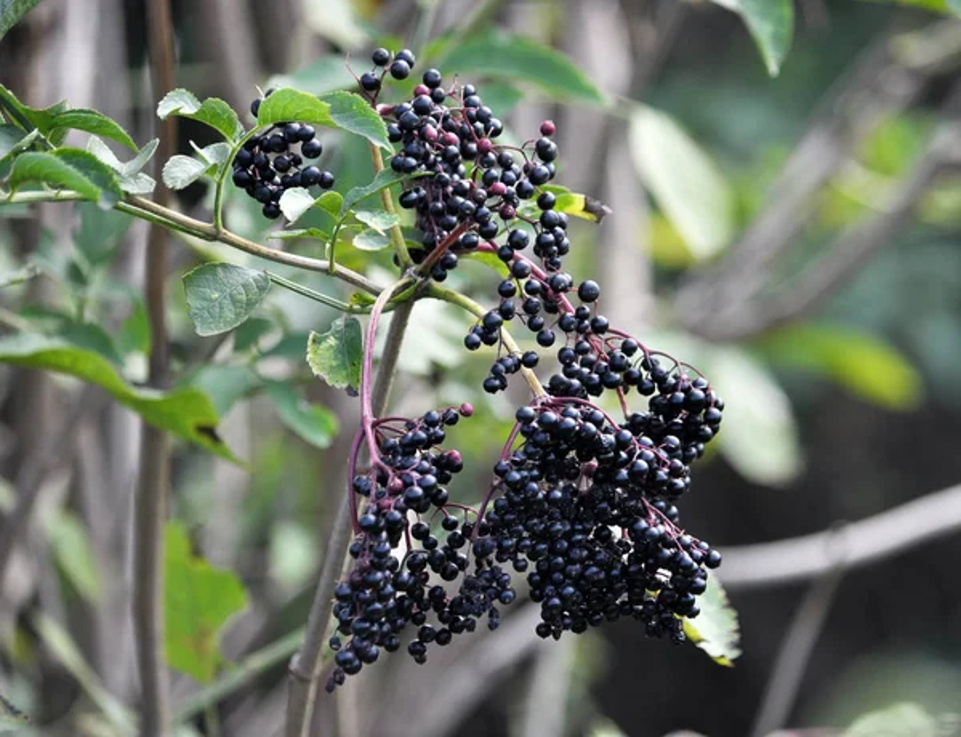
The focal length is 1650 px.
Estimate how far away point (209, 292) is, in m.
0.477
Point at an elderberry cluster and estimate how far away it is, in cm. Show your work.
Pixel: (410, 551)
Edge pixels: (394, 651), (426, 414)
Span in pixels = √((426 - 394)² + (651 - 414)²) = 239 px
Real span ≈ 6.7 cm
Distance = focal length × real span / span in pixels = 1650 × 6.7 / 239 = 46.3 cm
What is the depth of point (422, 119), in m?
0.478
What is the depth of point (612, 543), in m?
0.475
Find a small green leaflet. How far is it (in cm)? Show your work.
Pixel: (196, 606)
Edge pixels: (180, 524), (204, 681)
Span in pixels = √((204 - 180)² + (681 - 524)²) = 159 px
Real span ≈ 6.8 cm
Distance = focal length × real span / span in pixels = 1650 × 6.8 / 159 = 70.6 cm
